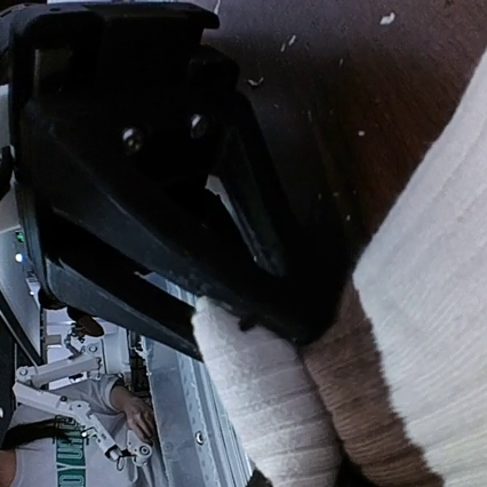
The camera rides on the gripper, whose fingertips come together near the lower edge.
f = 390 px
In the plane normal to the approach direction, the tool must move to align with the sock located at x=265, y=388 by 10 mm left and 30 mm up.
